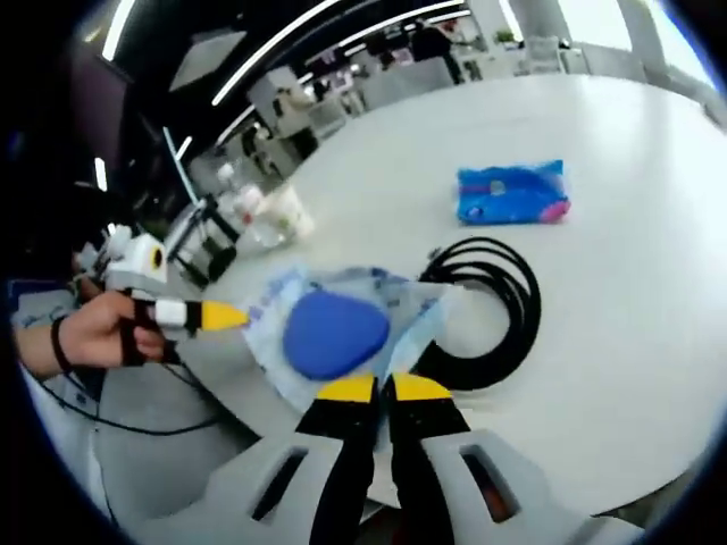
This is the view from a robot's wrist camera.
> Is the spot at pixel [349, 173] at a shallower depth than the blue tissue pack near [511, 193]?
No
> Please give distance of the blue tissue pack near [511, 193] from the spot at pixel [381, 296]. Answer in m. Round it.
0.18 m
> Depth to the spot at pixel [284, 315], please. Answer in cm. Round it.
22 cm
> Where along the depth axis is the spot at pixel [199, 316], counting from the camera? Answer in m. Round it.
0.18 m
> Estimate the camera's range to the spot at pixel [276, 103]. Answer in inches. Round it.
100 in
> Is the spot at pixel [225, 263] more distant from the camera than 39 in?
No
